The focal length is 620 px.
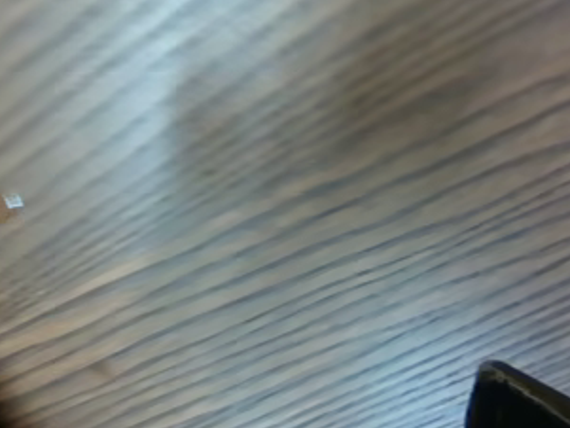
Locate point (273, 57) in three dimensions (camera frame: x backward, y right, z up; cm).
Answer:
(-21.1, -0.4, 5.4)

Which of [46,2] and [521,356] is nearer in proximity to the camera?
[46,2]

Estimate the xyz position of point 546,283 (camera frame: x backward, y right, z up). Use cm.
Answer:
(-23.6, 8.9, -2.3)

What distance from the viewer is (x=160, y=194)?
8.86 inches

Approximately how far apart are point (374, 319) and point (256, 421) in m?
0.064

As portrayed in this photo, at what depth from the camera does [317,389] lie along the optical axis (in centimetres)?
25.0

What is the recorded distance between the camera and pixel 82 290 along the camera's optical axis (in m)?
0.237

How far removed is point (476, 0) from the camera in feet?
0.678

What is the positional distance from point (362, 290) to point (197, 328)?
0.064m

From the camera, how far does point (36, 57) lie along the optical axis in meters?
0.209

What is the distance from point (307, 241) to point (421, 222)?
4.0cm

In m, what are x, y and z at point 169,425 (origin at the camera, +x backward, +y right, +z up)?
(-0.255, -0.048, -0.087)

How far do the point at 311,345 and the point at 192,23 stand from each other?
0.128m

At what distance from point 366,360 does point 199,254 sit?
74 mm

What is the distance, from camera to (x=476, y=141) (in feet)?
0.724

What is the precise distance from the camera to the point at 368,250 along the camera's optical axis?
9.14 inches

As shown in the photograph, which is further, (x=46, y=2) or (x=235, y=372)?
(x=235, y=372)

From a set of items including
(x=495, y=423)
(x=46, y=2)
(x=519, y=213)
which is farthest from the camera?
(x=519, y=213)

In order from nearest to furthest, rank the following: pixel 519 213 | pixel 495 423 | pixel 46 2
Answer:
pixel 495 423
pixel 46 2
pixel 519 213

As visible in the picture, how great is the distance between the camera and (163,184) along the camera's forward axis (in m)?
0.224

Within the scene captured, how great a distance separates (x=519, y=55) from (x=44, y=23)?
6.36 inches

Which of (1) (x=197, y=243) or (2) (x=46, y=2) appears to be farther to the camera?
(1) (x=197, y=243)

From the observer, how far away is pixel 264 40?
0.686ft
